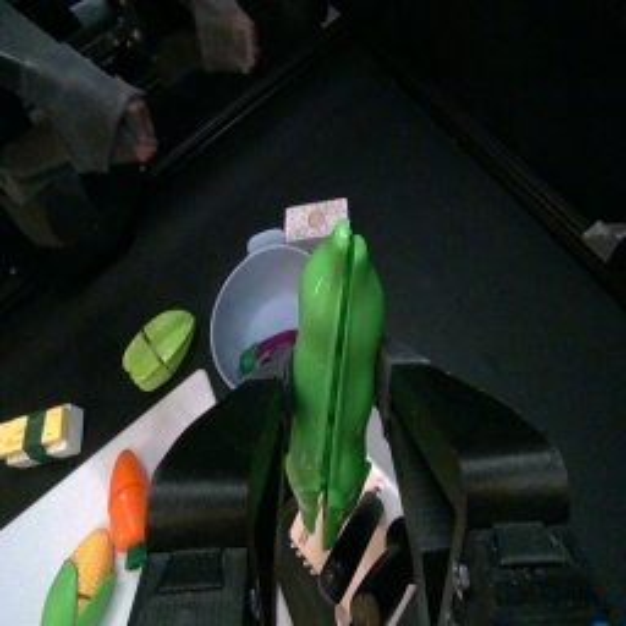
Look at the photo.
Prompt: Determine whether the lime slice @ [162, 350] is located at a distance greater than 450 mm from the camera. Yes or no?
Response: no

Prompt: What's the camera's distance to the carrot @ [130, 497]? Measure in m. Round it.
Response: 0.29 m

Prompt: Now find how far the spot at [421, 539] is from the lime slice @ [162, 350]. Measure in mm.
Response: 293 mm

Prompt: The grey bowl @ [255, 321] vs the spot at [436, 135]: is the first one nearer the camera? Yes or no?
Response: yes

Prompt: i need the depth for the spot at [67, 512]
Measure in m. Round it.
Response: 0.33 m

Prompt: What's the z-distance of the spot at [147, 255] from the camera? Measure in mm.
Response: 433 mm

